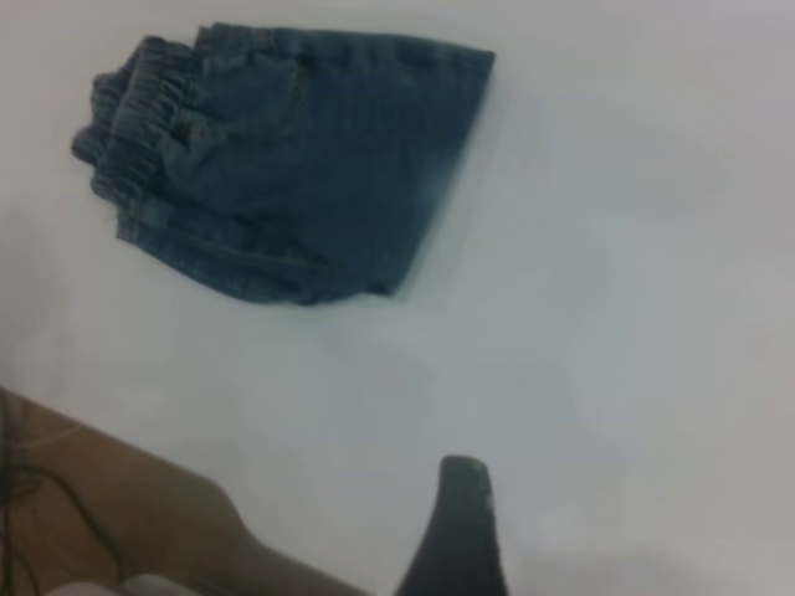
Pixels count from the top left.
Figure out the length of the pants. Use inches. 12.1 inches
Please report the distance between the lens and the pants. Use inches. 22.6 inches
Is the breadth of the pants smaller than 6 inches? no
